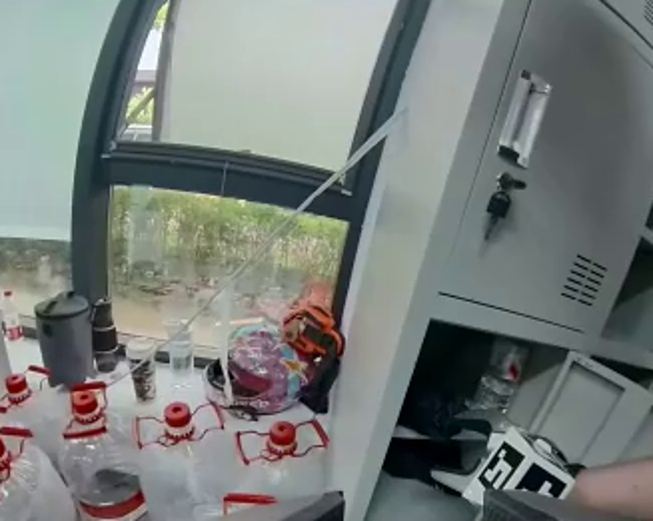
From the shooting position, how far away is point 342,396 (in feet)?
2.141

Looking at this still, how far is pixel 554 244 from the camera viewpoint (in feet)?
1.035

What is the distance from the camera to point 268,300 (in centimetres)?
112.2

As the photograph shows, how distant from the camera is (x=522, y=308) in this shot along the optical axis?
1.081ft

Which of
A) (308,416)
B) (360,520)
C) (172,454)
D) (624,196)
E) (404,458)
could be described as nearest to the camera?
(624,196)

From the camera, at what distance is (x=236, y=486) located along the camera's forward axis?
1.894 ft

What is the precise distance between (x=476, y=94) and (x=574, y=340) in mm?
359

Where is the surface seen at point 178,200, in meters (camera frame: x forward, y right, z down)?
(1.084, -0.509, -0.220)

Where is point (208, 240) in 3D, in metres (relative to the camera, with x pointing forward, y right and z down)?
(1.104, -0.411, -0.079)

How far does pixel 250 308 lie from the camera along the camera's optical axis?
1130 mm

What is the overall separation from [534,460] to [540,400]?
273mm

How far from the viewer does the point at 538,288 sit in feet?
1.067

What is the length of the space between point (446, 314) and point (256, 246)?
85.7 cm

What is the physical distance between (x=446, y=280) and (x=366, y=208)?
2.323 feet

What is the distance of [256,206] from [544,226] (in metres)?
0.906

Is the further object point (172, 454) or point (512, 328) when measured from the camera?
point (172, 454)

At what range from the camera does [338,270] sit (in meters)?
1.047

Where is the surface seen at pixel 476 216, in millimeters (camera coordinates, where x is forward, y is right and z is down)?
(313, 160, -55)

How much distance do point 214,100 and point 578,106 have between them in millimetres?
1105

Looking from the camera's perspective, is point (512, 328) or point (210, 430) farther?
point (210, 430)

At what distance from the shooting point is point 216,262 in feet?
3.666

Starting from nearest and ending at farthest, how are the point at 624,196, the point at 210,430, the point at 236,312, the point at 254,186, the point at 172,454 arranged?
the point at 624,196
the point at 172,454
the point at 210,430
the point at 254,186
the point at 236,312

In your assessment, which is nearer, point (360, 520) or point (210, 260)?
point (360, 520)
